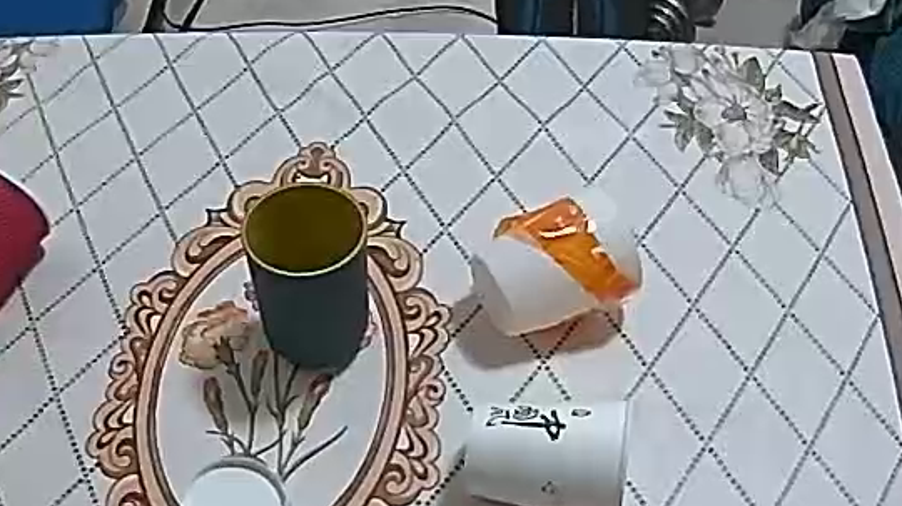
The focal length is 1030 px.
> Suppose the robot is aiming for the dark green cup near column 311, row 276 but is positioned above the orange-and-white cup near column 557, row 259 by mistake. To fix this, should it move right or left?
Left.
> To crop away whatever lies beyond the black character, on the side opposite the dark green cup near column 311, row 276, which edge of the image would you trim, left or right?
Right.
